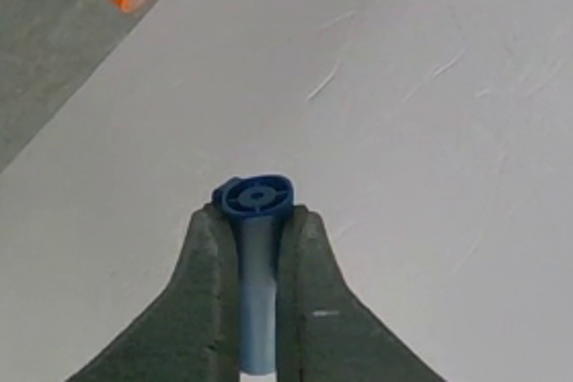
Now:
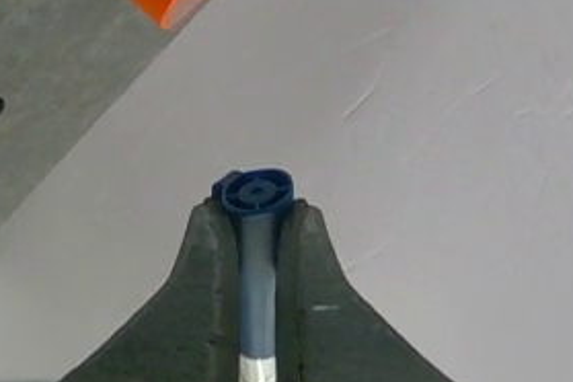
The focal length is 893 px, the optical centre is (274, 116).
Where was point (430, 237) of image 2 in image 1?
[392, 216]
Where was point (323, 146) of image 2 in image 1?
[289, 130]
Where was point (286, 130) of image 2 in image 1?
[253, 114]
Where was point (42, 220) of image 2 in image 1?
[8, 206]
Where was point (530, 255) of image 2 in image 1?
[491, 233]
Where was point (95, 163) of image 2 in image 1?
[60, 148]
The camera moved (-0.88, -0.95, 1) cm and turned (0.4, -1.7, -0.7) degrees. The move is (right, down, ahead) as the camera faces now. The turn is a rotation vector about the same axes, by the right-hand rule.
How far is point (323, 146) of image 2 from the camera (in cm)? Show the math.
In image 1: (289, 130)
Lens distortion: small
Corrected for the turn = (289, 130) rotated by (-0.4, 1.7, 0.7) degrees = (315, 137)
Disparity in y = 137 - 146 = -9 px, too small to triangulate
Estimated depth ~ 82.5 cm
